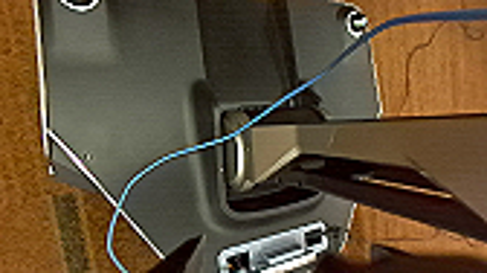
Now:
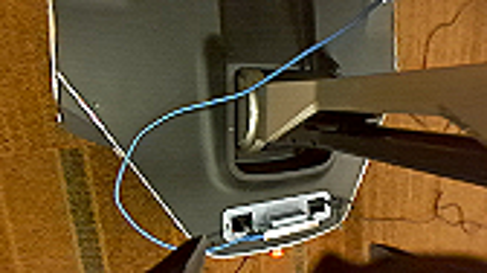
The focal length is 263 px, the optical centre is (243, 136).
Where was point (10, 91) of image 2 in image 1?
[1, 141]
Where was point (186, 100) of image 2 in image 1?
[175, 145]
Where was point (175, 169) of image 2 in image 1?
[167, 215]
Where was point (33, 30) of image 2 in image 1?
[25, 82]
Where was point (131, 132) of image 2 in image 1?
[122, 180]
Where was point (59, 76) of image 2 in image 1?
[50, 134]
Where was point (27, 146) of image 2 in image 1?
[19, 196]
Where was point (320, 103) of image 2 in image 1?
[301, 146]
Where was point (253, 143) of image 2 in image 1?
[243, 184]
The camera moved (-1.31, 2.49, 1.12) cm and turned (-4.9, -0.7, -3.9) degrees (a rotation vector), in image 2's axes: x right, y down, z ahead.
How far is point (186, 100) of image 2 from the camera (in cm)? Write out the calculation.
In image 1: (175, 145)
Lens distortion: small
Without the rotation = (175, 145) rotated by (4.9, 0.7, 3.9) degrees = (179, 118)
Shift in y = 118 - 100 = 18 px
Pixels from centre = 118 - 136 = -18 px
Depth = (focal length × move down - pixels from centre × move ahead) / shift = (263 × 2.49 - (-18) × 1.12) / 18 = (654.87 - (-20.16)) / 18 = 675.03 / 18 = 37.5 cm
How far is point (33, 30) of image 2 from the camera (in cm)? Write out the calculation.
In image 1: (25, 82)
Lens distortion: small
Without the rotation = (25, 82) rotated by (4.9, 0.7, 3.9) degrees = (30, 44)
Shift in y = 44 - 30 = 14 px
Pixels from centre = 44 - 136 = -92 px
Depth = (focal length × move down - pixels from centre × move ahead) / shift = (263 × 2.49 - (-92) × 1.12) / 14 = (654.87 - (-103.04)) / 14 = 757.91 / 14 = 54.1 cm
